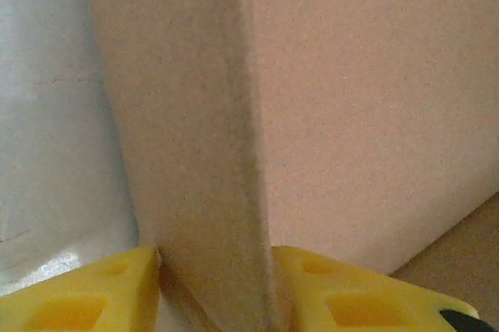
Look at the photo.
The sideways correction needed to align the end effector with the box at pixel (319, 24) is 3.4 centimeters right.
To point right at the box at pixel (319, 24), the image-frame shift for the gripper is up.
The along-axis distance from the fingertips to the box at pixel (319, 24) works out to 6.4 centimeters.
